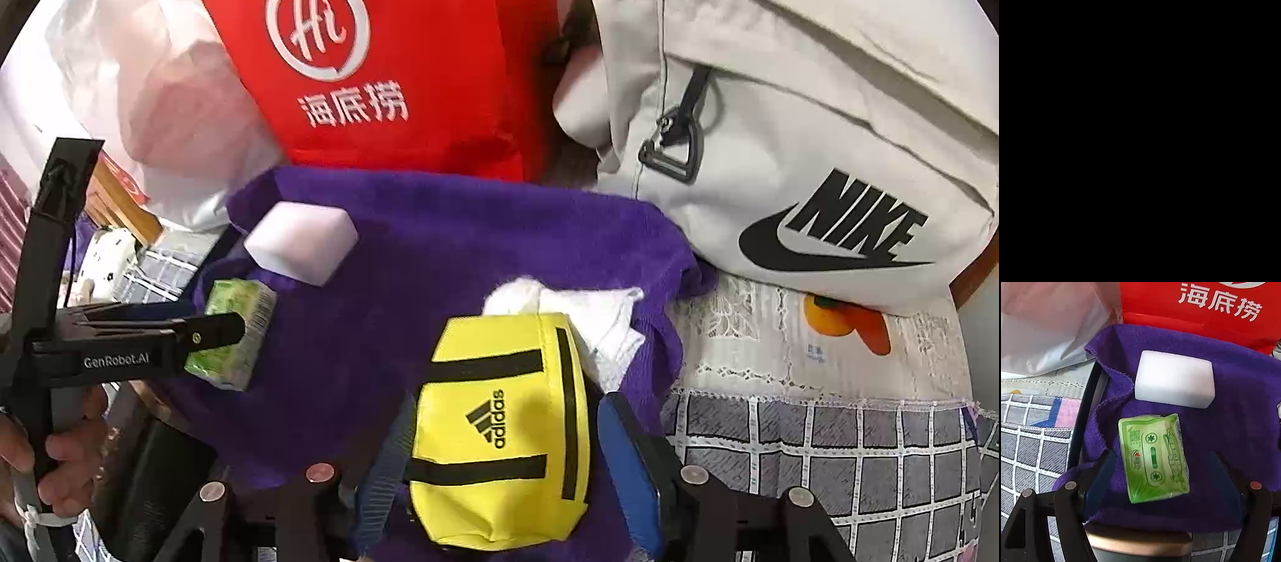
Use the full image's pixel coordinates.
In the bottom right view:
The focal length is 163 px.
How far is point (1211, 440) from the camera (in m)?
0.17
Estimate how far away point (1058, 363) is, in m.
0.16
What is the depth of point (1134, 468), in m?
0.12
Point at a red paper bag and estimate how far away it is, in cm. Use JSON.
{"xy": [1218, 285], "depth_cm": 12.1}
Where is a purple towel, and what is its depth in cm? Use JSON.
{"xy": [1240, 417], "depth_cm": 18.3}
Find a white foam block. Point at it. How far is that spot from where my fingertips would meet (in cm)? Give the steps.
Where the fingertips would meet: at (1162, 453), depth ≈ 13.1 cm
White foam block: at (1175, 379), depth ≈ 15.6 cm
Ahead = object depth − fingertip depth = 15.6 − 13.1 = 2.5 cm
Right of the fingertips ≈ 1.2 cm
Down from the fingertips ≈ -6.5 cm
Distance = √(ahead² + right² + down²) = √(2.5² + 1.2² + (-6.5)²) = 7.1 cm
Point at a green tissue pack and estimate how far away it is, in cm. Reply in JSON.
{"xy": [1154, 457], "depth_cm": 12.6}
